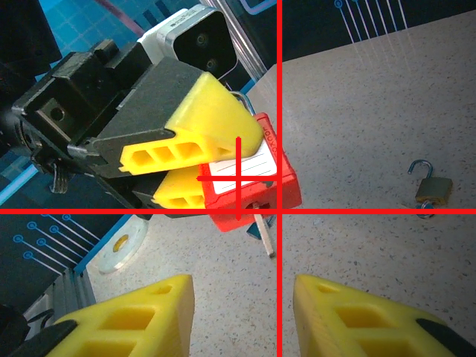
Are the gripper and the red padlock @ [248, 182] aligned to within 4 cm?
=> Yes.
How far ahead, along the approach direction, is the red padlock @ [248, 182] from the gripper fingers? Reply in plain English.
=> The axial distance from the jaws to the red padlock @ [248, 182] is 3.7 cm.
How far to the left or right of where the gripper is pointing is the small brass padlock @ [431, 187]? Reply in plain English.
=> Compared with the fingertips, the small brass padlock @ [431, 187] sits off to the side by 17.6 cm to the right.
